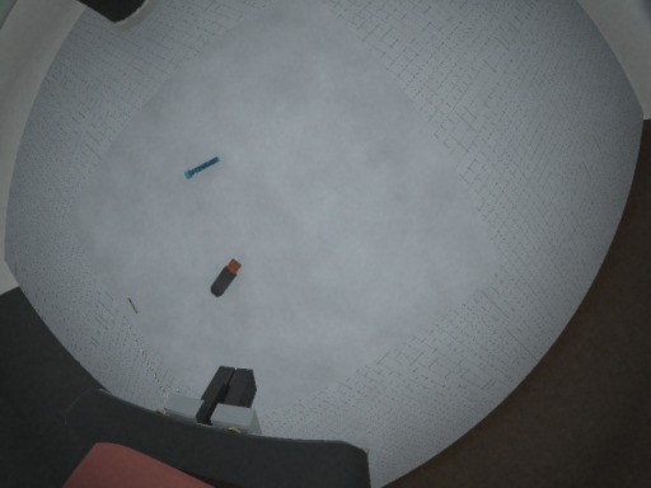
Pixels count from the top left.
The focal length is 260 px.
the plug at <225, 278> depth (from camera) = 250 millimeters
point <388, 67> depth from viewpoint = 213 millimeters
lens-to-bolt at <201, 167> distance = 226 millimeters
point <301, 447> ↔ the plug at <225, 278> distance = 211 millimeters
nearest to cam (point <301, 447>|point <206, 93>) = point <301, 447>
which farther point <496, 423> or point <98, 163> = point <496, 423>
